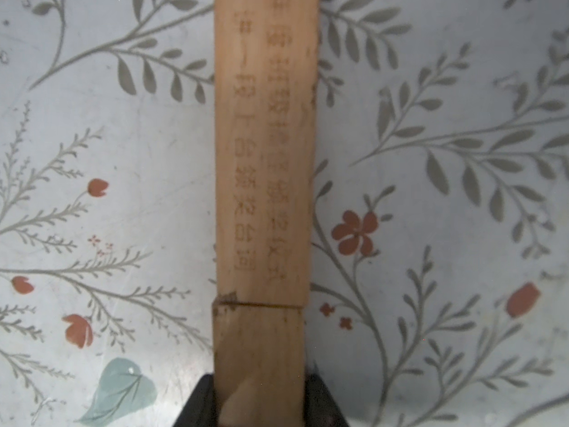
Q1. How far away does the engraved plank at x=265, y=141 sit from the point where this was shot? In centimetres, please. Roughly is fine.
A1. 7cm.

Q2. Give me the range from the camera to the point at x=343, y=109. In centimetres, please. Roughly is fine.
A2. 8cm.

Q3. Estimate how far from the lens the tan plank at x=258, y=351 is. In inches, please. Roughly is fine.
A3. 3in.

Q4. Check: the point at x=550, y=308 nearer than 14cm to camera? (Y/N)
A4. Y.

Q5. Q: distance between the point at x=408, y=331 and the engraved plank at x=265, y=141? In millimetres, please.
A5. 65mm.

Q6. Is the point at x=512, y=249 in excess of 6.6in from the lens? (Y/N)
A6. N.

